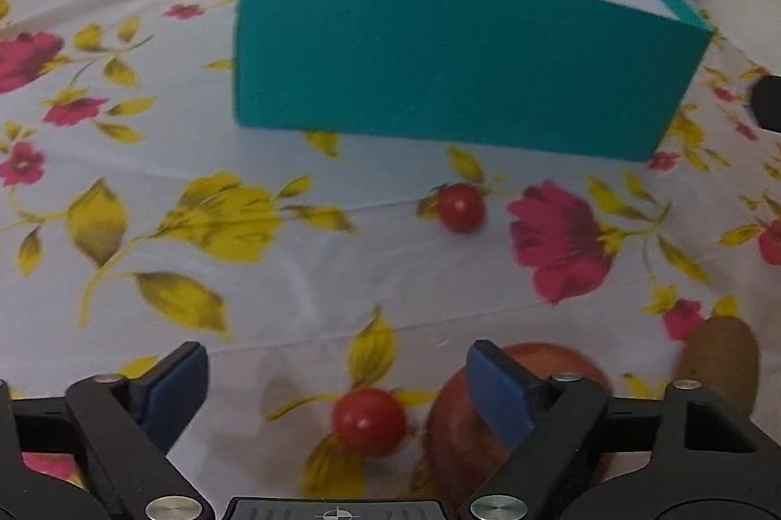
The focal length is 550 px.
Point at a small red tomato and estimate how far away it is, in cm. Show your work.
Location: (368, 420)
Opposite edges: (331, 421), (407, 421)
Apparent span = 407 - 331 = 76 px
Actual span: about 2.7 cm
Depth = focal length * actual span / apparent span = 550 * 2.7 / 76 = 19.5 cm
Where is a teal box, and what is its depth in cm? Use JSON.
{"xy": [384, 18], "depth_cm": 26.2}
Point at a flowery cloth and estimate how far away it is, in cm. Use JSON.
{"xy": [16, 180], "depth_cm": 25.9}
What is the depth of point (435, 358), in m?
0.222
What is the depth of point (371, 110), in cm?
30.6
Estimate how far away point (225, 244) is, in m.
0.251
